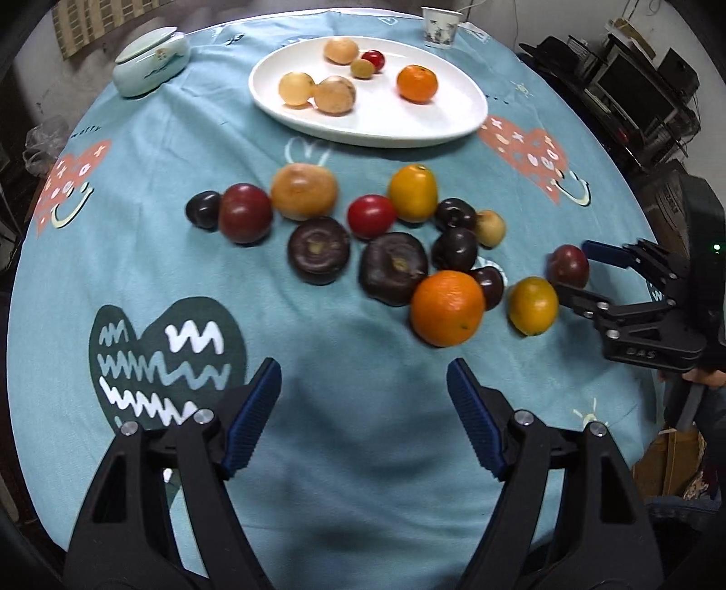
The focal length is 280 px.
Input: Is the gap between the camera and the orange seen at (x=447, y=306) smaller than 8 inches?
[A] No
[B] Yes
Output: [B]
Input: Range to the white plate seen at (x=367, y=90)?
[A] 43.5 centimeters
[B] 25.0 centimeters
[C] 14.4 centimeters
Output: [B]
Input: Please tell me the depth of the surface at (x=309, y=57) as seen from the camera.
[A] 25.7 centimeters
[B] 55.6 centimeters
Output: [A]
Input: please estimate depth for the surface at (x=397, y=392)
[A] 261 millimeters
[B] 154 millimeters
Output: [B]
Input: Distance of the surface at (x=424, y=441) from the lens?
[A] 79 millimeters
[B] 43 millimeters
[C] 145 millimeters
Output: [C]
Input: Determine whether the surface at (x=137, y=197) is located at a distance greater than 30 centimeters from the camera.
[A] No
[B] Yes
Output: [A]
